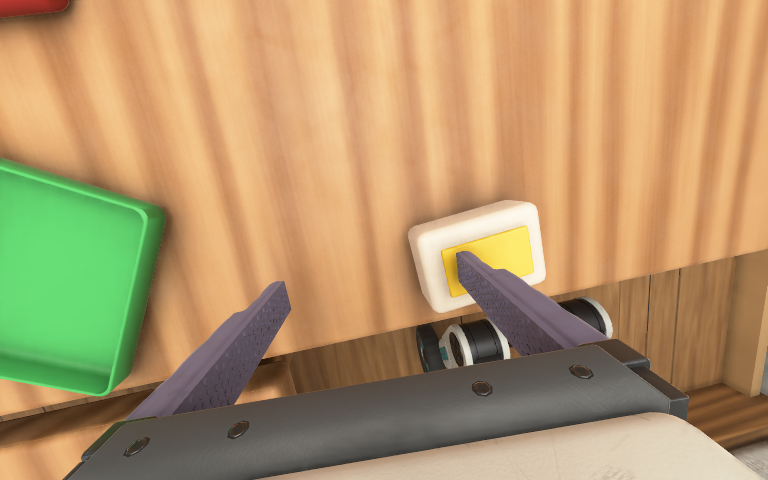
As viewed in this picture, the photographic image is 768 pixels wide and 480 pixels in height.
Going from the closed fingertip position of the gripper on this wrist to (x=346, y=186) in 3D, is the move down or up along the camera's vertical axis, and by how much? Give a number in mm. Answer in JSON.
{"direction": "up", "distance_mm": 77}

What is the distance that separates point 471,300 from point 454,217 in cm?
6.9

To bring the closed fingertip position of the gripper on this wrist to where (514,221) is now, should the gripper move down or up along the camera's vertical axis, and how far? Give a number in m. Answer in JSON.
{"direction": "up", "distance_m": 0.045}

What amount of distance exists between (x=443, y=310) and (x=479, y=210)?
0.289 ft

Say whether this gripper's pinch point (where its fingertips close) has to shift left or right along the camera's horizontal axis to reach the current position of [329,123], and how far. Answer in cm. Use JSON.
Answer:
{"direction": "left", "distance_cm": 3.6}

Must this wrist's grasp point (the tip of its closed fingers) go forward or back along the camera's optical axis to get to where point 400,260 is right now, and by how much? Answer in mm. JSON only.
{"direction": "forward", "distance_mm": 45}

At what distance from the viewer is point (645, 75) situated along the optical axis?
24.4 cm

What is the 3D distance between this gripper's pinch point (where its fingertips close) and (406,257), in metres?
0.056

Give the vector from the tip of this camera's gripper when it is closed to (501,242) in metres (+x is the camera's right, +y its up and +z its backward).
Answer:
(0.097, 0.029, -0.001)

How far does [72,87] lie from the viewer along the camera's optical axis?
0.640 feet

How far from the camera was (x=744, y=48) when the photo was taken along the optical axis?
0.250m

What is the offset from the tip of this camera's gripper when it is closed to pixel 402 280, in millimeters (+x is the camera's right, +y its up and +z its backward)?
(26, -7, -49)

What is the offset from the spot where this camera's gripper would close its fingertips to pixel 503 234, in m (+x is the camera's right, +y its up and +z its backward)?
(0.098, 0.035, 0.000)

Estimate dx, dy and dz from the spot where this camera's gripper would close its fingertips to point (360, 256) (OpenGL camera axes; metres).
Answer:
(-0.013, 0.016, -0.040)

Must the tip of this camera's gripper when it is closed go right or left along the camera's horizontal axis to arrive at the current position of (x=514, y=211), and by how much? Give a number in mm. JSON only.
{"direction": "right", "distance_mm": 108}

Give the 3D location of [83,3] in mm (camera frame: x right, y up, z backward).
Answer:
(-205, 162, -186)

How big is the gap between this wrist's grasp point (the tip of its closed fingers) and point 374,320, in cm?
7.1

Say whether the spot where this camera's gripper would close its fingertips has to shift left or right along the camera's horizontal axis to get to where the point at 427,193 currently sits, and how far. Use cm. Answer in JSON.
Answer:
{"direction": "right", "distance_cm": 4.7}

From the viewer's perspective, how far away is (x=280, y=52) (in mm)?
206

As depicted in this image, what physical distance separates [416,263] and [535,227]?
0.320ft
